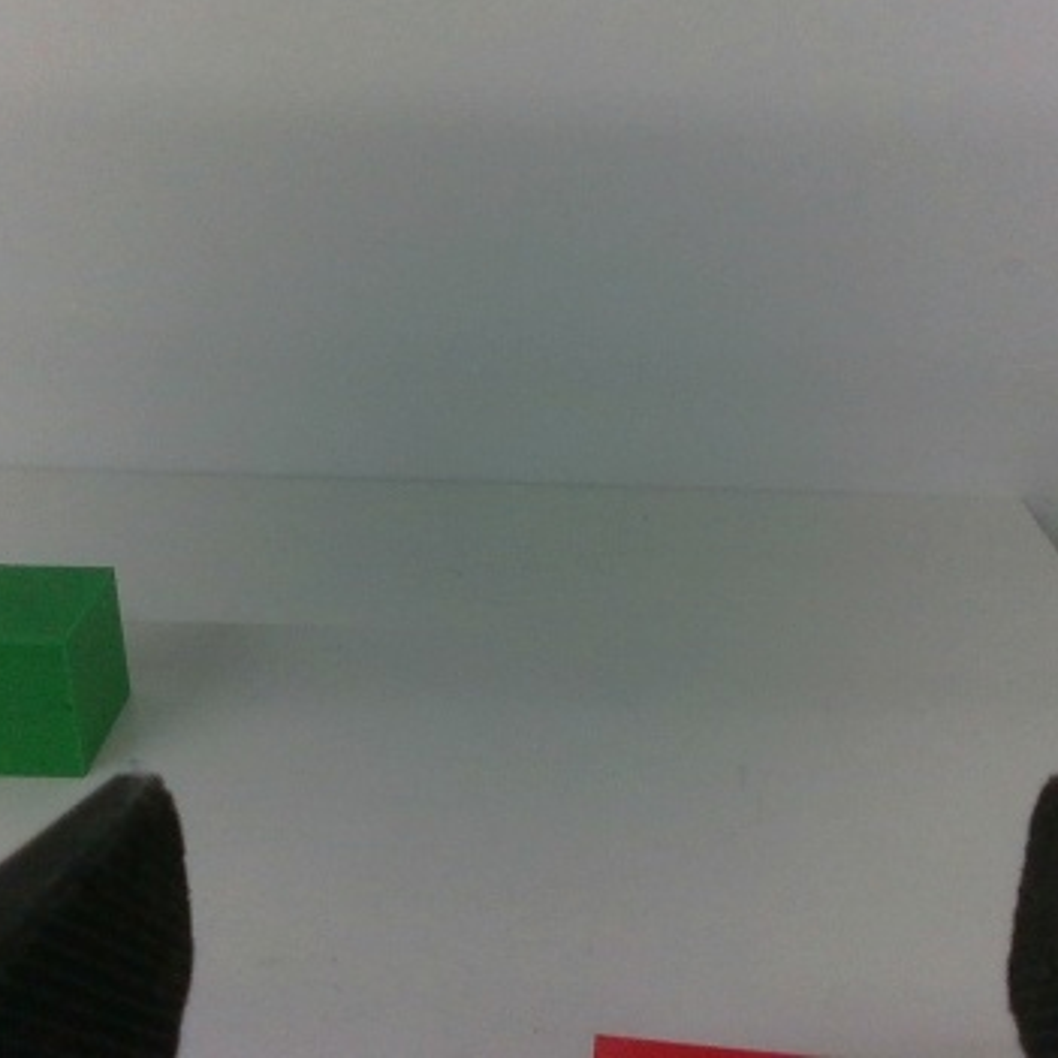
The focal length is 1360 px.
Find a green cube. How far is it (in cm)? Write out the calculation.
Position in the image: (10, 646)
Edge pixels: (12, 772), (17, 567)
Span in pixels = sqrt((17 - 12)^2 + (772 - 567)^2) = 205 px
Physical span ≈ 6.8 cm
Distance = focal length * physical span / span in pixels = 1360 * 6.8 / 205 = 45.1 cm
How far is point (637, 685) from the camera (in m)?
0.495
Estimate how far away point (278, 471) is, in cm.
65.6
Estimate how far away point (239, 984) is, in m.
0.355
